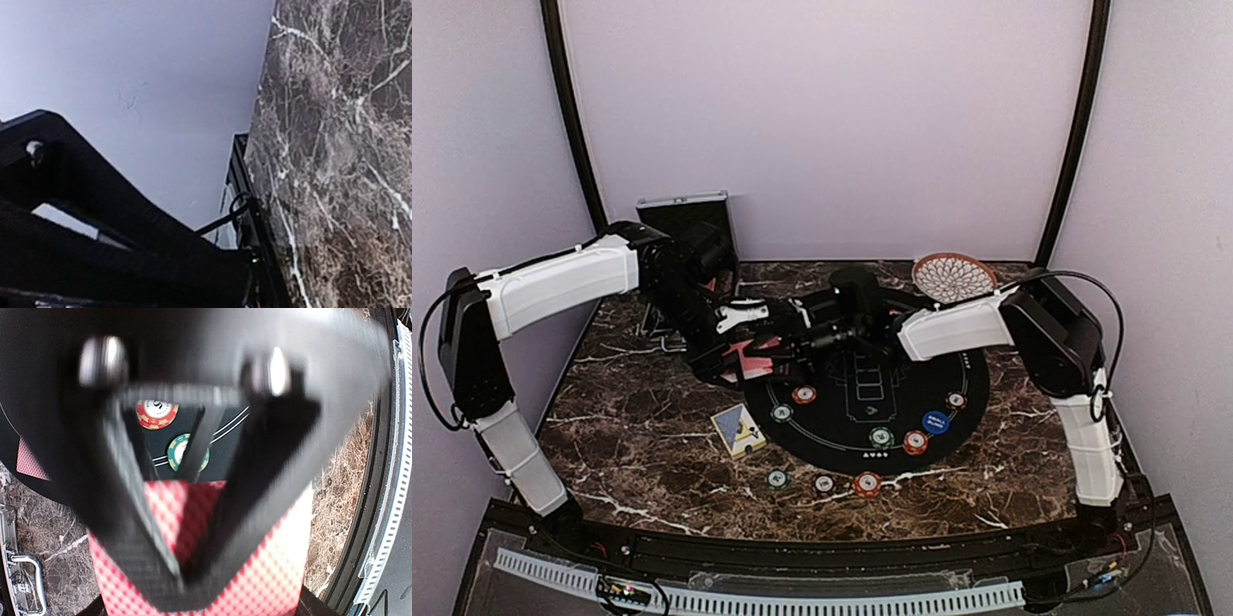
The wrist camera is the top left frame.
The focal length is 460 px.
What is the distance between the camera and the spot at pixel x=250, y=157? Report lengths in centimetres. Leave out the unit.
56.9

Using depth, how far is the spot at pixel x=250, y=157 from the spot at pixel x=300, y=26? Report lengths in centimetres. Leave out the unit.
20.0

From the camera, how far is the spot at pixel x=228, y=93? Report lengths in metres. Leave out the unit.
0.591

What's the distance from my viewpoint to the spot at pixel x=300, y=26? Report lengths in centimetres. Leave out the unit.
41.5

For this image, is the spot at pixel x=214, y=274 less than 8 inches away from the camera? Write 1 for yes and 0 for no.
1

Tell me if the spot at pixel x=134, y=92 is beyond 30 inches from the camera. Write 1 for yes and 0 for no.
0

